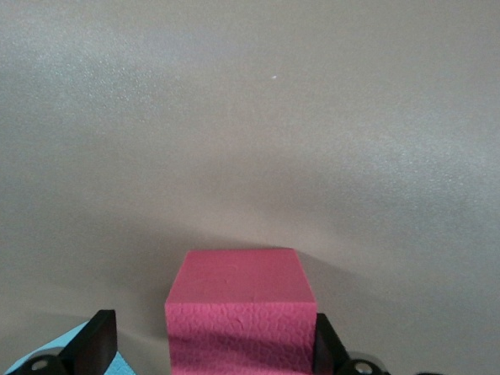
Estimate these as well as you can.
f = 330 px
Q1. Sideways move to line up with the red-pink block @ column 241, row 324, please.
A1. Right: 1.3 centimeters.

